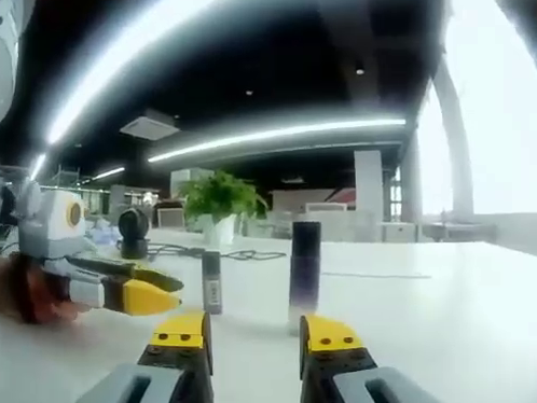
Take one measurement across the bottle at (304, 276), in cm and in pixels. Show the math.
Physical size ≈ 3.0 cm
Endpoints: (290, 275), (319, 277)
Size in the image = √((319 − 290)² + (277 − 275)²) = 29 px
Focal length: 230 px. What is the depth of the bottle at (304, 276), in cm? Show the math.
Distance from the camera = focal length × physical size / size in the image = 230 × 3.0 / 29 = 23.8 cm
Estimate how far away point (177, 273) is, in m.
0.46
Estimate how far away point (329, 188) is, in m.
4.89
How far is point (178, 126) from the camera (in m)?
3.68
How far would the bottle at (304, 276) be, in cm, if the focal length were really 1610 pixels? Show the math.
Distance from the camera = focal length × physical size / size in the image = 1610 × 3.0 / 29 = 166.6 cm
